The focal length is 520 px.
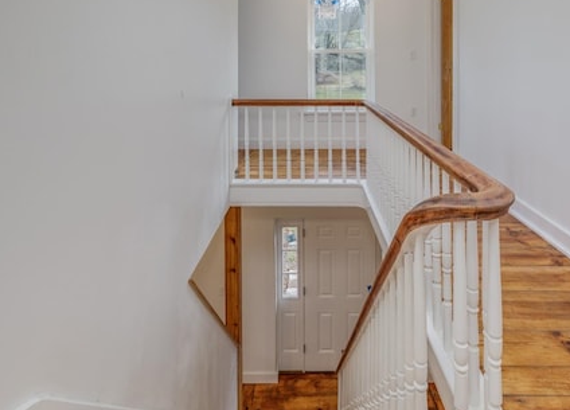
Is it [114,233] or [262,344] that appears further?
[262,344]

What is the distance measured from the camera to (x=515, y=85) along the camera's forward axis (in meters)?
3.64

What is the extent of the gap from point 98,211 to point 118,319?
0.46m

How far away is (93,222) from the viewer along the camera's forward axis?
1797 mm

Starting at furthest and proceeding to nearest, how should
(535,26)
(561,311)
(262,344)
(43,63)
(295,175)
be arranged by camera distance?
(262,344) → (295,175) → (535,26) → (561,311) → (43,63)

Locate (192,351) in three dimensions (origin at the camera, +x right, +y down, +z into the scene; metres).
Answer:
(-0.58, 0.94, 3.40)

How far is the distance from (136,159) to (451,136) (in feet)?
14.8

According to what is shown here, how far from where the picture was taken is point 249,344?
622 centimetres

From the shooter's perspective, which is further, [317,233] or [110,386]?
[317,233]

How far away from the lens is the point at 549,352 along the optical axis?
189cm

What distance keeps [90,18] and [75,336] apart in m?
1.02

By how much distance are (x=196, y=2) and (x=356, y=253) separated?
378cm

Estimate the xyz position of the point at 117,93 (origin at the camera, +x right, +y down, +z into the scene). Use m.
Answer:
(-0.62, -0.42, 2.00)

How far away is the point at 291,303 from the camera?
6384mm

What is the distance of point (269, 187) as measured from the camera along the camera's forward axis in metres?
4.62

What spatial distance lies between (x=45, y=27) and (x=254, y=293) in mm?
4994

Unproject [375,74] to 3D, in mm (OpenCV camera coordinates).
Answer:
(1081, -1547, 6175)

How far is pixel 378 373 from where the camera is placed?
1.95m

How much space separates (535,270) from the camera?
270 centimetres

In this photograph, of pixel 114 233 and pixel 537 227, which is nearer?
pixel 114 233

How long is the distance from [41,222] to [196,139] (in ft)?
6.40

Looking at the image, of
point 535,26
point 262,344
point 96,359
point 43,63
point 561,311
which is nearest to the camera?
point 43,63

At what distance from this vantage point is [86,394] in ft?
5.80
